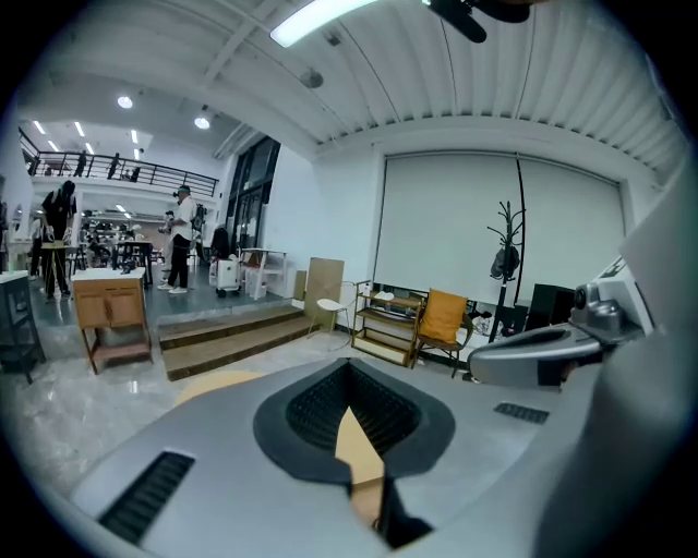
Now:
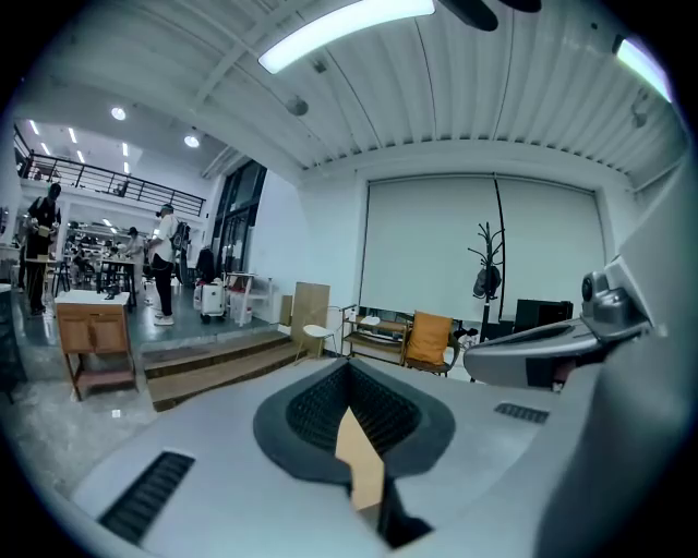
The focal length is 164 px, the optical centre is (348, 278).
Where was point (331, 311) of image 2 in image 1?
[344, 286]
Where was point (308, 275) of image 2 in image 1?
[322, 250]
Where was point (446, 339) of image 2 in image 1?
[460, 319]
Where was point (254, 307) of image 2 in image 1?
[269, 282]
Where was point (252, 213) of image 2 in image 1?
[266, 190]
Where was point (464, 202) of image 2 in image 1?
[484, 180]
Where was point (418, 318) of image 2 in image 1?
[432, 296]
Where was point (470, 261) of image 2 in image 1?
[489, 239]
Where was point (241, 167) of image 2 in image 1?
[254, 145]
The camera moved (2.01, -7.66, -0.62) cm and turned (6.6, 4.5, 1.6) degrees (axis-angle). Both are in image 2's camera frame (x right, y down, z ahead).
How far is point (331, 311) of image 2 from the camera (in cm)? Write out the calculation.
Match in image 1: (344, 286)
Lens distortion: small
Corrected for the turn = (344, 286) rotated by (-6.6, -4.5, -1.6) degrees = (331, 306)
Shift in y = 306 - 311 = -5 px, too small to triangulate
Estimated depth ≈ 222.1 cm
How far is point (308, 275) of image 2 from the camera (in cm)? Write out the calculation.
Match in image 1: (322, 250)
Lens distortion: small
Corrected for the turn = (322, 250) rotated by (-6.6, -4.5, -1.6) degrees = (308, 270)
Shift in y = 270 - 275 = -5 px, too small to triangulate
Estimated depth ≈ 244.6 cm
